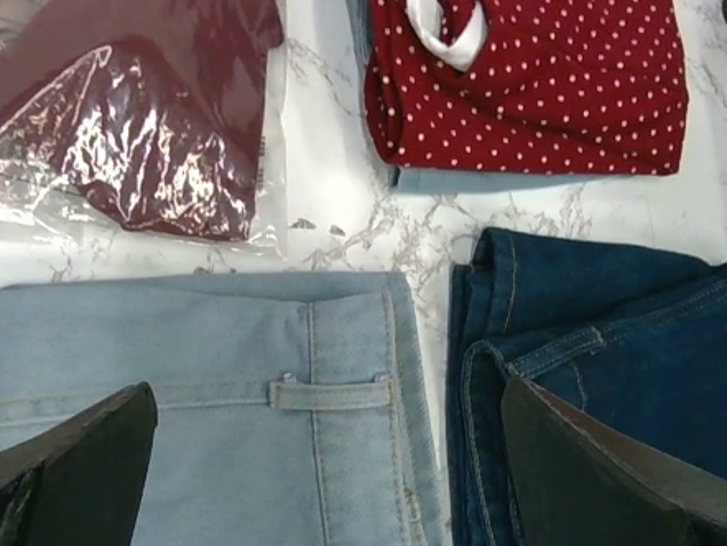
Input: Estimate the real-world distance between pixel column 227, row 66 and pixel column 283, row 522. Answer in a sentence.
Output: Taking depth into account, pixel column 227, row 66 and pixel column 283, row 522 are 23.4 cm apart.
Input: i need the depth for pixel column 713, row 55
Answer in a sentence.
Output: The image puts pixel column 713, row 55 at a depth of 50.1 cm.
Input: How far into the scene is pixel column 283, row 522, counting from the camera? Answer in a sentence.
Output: The camera is separated from pixel column 283, row 522 by 29.4 cm.
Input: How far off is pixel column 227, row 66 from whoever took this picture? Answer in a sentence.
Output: The distance between the lens and pixel column 227, row 66 is 34.5 cm.
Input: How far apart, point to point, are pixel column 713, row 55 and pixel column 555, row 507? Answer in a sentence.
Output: Going straight from pixel column 713, row 55 to pixel column 555, row 507 covers 49.4 cm.
